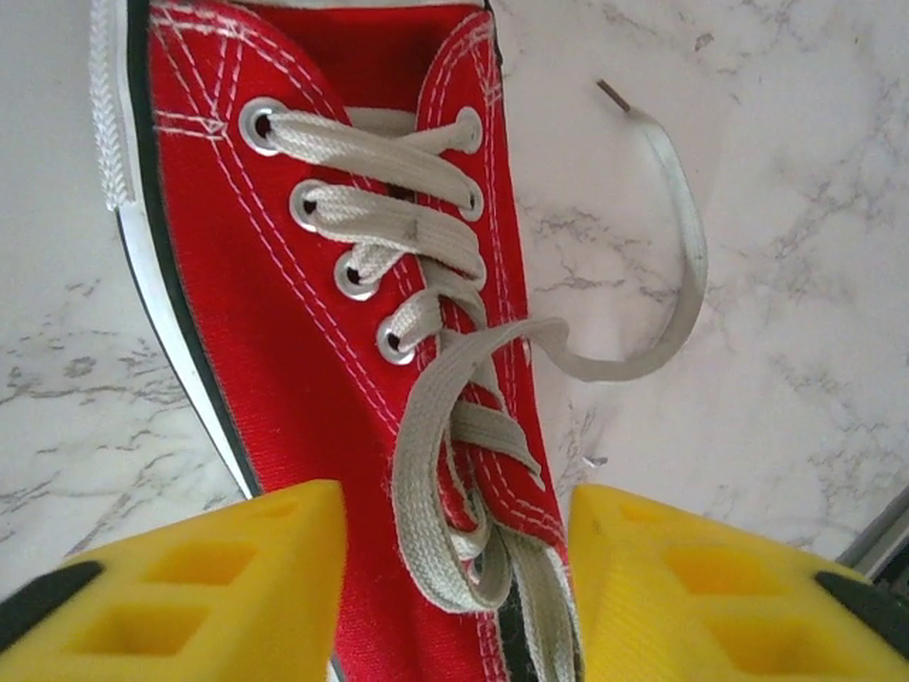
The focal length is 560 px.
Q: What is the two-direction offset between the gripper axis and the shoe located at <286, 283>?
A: 0.035 m left / 0.028 m up
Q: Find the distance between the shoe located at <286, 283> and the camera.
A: 0.111 m
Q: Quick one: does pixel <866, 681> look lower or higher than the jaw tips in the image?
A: lower
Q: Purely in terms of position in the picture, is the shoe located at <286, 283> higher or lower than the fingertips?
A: higher
